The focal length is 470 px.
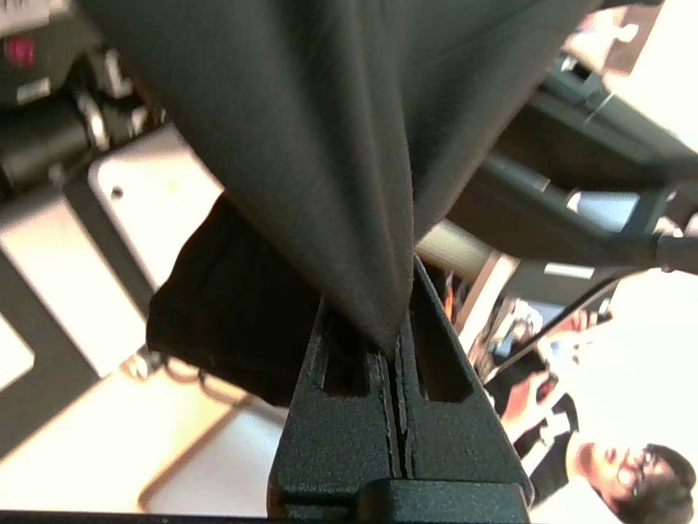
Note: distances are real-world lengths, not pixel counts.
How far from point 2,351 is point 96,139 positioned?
15.98 inches

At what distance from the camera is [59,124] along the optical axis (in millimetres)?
591

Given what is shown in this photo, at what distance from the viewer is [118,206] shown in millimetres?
356

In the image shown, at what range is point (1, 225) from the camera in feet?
0.999

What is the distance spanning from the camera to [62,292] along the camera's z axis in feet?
1.106

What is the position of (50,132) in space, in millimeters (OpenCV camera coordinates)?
(-380, -164, 586)

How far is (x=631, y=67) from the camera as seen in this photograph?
1345mm

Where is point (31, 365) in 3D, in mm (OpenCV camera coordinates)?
(-227, 74, 327)

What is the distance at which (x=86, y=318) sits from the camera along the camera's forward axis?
35.2 cm

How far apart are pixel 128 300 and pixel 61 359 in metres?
0.064

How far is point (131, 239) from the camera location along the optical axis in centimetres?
36.3

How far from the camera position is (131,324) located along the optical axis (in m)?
0.380

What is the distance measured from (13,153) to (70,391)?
36.6 cm
